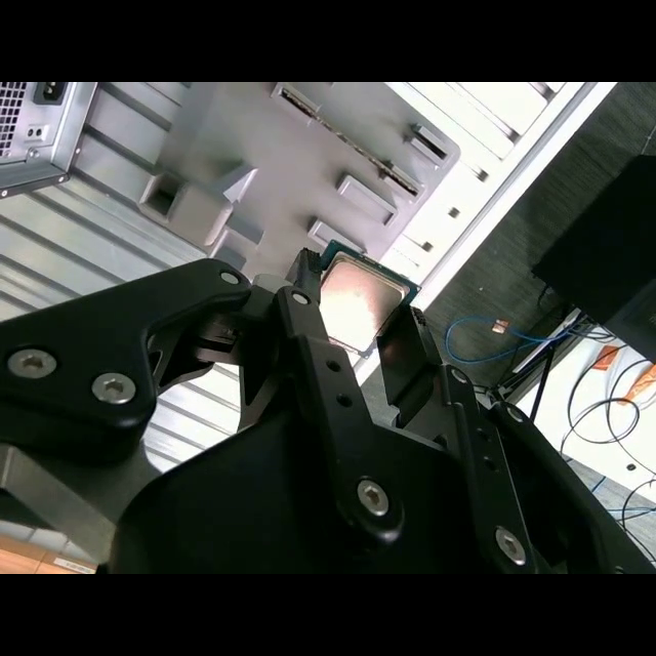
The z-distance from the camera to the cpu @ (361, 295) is 149 millimeters.
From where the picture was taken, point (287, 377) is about 90 millimeters away.
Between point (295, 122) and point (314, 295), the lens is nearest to point (314, 295).
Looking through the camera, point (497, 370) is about 1499 millimeters away.
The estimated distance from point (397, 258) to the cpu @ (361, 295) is 269 millimeters.
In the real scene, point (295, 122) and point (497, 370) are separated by 1376 millimeters, point to point.
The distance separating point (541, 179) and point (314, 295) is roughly 1299 millimeters.
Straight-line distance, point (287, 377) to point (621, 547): 77 millimeters.
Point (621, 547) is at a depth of 82 millimeters.
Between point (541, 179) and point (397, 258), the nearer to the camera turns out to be point (397, 258).
